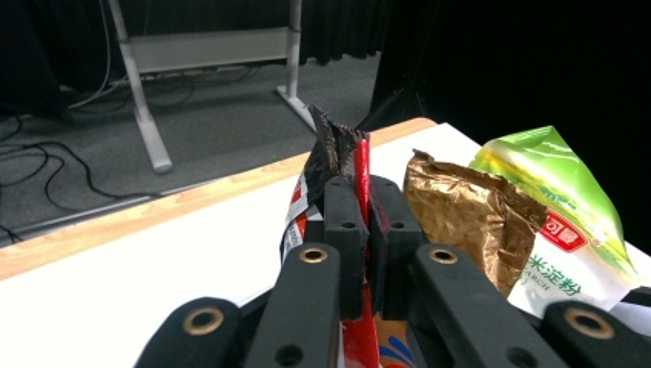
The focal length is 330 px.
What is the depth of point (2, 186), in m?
1.178
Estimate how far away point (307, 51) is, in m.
2.237
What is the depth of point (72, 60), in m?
1.521
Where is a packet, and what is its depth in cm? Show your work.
Position in the image: (478, 215)
Edges: (407, 170), (528, 254)
Size in pixels = √((528 − 407)² + (254 − 170)²) = 147 px
Physical size ≈ 8.5 cm
Depth = focal length × physical size / size in pixels = 330 × 8.5 / 147 = 19.1 cm
